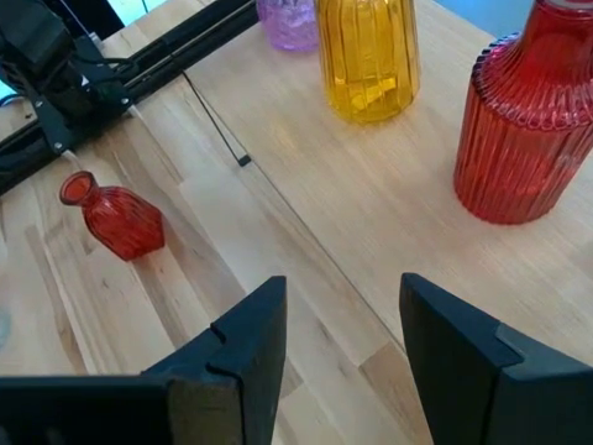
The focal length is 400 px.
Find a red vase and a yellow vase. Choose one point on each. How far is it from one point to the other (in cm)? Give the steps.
Red vase: pixel (540, 124), depth: about 16.1 cm
Yellow vase: pixel (367, 56), depth: about 23.2 cm
Offset in the image plane: about 8.2 cm
Depth offset = 23.2 - 16.1 = 7.1 cm
Total distance = sqrt(offset in the image plane^2 + depth offset^2) = sqrt(8.2^2 + 7.1^2) = 10.8 cm
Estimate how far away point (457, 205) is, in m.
0.242
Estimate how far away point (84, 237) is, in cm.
48.4
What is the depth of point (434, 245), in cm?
23.4
